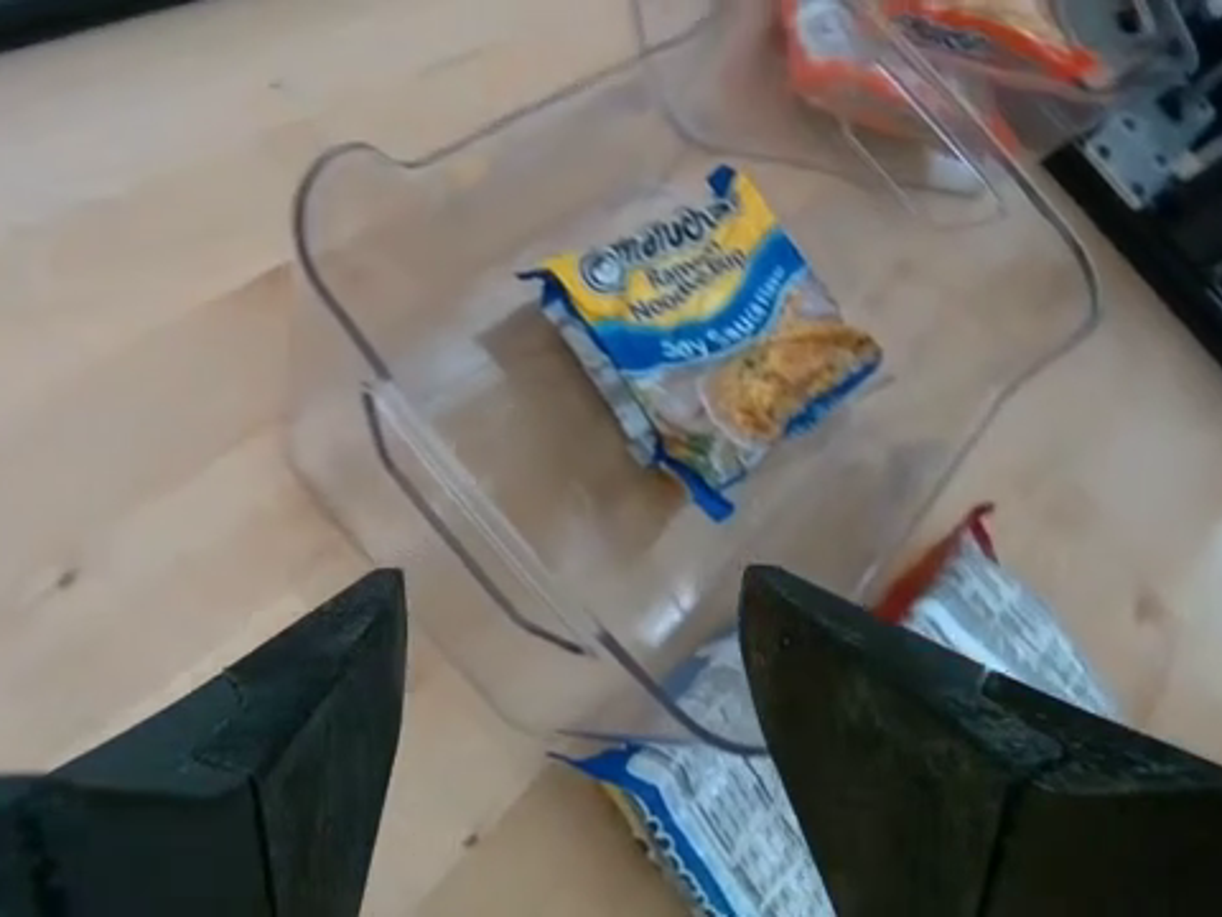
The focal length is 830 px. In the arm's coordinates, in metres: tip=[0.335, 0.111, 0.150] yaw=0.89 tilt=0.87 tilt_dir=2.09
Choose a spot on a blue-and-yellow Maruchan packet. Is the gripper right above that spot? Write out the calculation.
Blue-and-yellow Maruchan packet: at (691, 306)
Where the gripper would land: (331, 742)
Gap right in the image ~ 0.114 m
Gap up in the image ~ 0.158 m
Image right, in the arm's axes = (cos(yaw), sin(yaw)) = (cos(0.89), sin(0.89)) = (0.629, 0.777)
Image up, in the arm's axes = (-sin(yaw), cos(yaw)) = (-0.777, 0.629)
Move = gap right * image right + gap up * image up = 0.114 * (0.629, 0.777) + 0.158 * (-0.777, 0.629) = (-0.051, 0.188) m
Target = tip + move = (0.335, 0.111) + (-0.051, 0.188) = (0.284, 0.299) m
Length of the move = sqrt((-0.051)**2 + 0.188**2) = 0.195 m
Lined up (within 0.02 m)? 0.195 >= 0.02, so no
